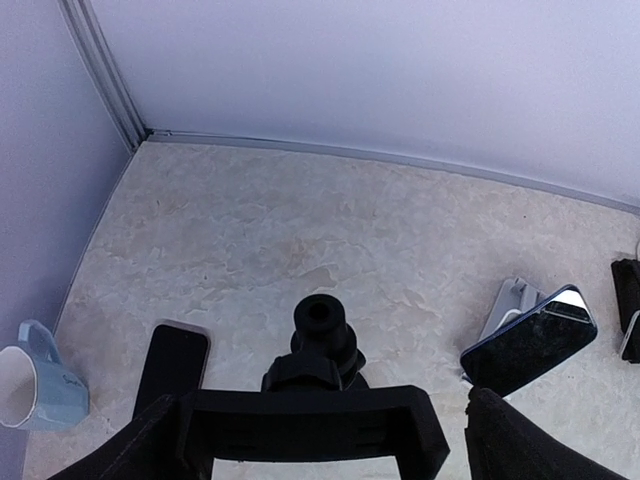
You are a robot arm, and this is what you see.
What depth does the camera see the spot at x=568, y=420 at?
0.312 metres
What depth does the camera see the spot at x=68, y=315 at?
0.379 metres
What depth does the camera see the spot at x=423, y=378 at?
0.350 metres
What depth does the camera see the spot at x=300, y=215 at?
0.452 metres
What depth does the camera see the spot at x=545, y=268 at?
0.413 metres
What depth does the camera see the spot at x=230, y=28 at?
0.379 metres
